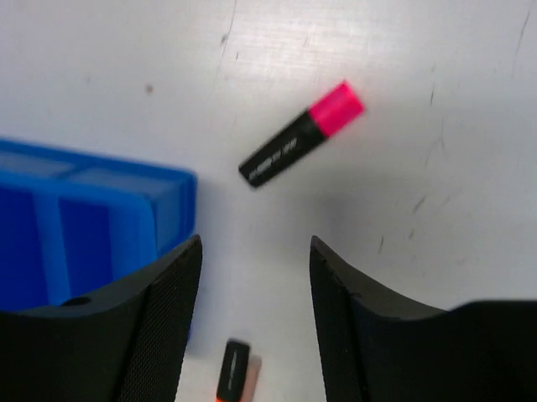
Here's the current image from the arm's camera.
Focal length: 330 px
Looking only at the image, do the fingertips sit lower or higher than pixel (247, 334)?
Higher.
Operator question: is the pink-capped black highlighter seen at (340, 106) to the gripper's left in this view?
No.
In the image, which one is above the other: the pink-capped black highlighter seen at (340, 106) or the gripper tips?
The pink-capped black highlighter seen at (340, 106).
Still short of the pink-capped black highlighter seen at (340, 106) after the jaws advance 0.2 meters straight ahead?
No.
